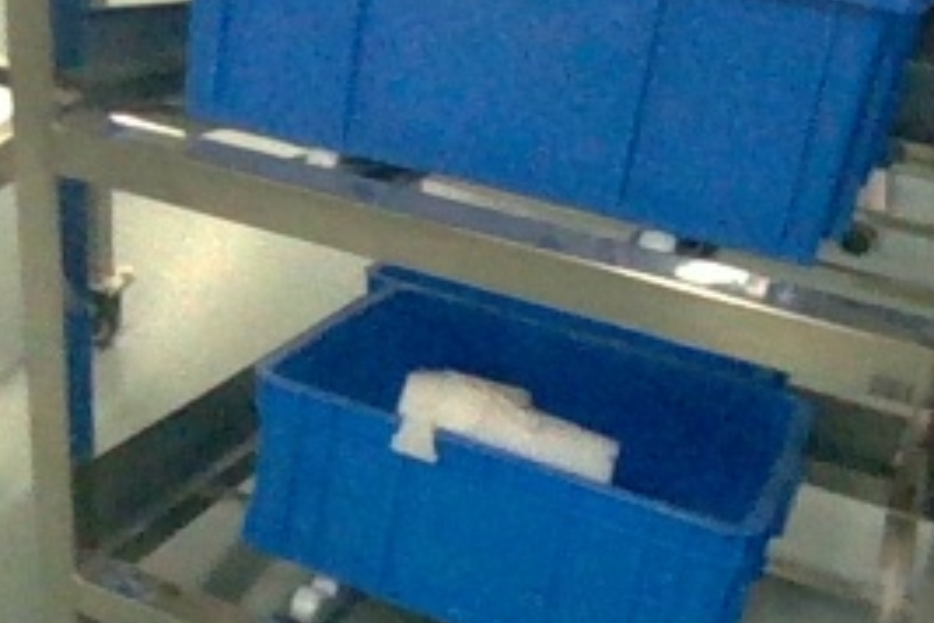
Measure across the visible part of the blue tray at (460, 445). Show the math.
Physical size ≈ 42.7 cm
Opposite edges: (262, 373), (765, 557)
Apparent size = √((765 − 262)² + (557 − 373)²) = 536 px
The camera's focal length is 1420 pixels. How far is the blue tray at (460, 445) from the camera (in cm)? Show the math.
Distance = focal length × physical size / apparent size = 1420 × 42.7 / 536 = 113.1 cm
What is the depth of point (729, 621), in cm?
110.0
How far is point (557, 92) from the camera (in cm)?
90.4
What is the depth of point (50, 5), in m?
0.98
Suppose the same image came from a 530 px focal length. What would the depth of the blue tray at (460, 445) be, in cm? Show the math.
Distance = focal length × physical size / apparent size = 530 × 42.7 / 536 = 42.2 cm
